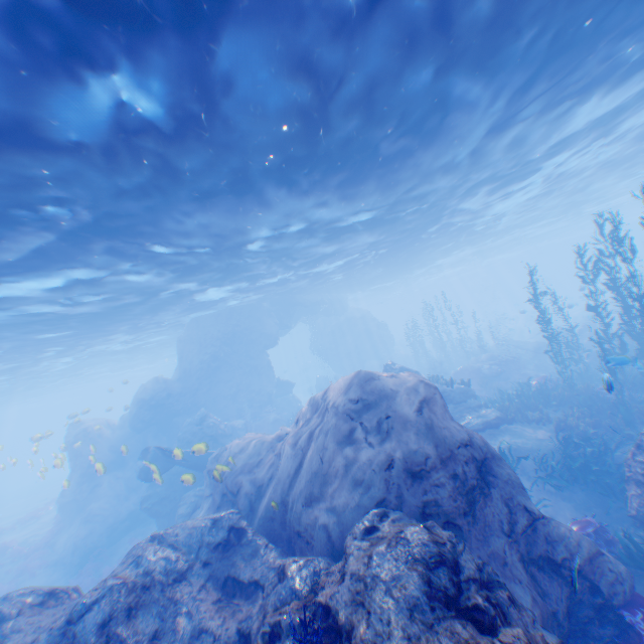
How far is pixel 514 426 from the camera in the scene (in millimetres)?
14609

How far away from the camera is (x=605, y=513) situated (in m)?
9.71

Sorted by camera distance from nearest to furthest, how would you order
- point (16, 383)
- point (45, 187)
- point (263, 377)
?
1. point (45, 187)
2. point (263, 377)
3. point (16, 383)

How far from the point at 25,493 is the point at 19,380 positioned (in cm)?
2170

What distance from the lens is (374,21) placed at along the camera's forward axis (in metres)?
6.65

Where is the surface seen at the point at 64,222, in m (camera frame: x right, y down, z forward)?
(-7.97, -3.07, 9.98)

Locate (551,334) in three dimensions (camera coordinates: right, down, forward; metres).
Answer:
(11.67, 0.64, 16.34)

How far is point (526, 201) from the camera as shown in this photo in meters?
25.4

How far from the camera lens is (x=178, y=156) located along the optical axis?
870 cm

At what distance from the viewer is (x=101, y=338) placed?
26062mm

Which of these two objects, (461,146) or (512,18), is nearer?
(512,18)

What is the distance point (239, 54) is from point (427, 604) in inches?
371

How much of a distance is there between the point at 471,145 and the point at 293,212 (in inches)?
311

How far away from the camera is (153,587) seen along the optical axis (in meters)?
6.08

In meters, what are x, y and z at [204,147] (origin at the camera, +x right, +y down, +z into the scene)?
(-3.15, -4.70, 8.66)

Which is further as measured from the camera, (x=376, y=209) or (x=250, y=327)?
(x=250, y=327)

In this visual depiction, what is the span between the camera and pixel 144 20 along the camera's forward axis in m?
5.37

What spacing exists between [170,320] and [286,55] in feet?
80.5

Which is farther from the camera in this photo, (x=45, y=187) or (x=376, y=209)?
(x=376, y=209)

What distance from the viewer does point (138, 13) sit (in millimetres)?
5246

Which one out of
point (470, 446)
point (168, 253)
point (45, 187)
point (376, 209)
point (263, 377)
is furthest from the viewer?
point (263, 377)

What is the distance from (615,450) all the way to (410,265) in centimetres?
2837

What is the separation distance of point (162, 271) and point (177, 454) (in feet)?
29.1
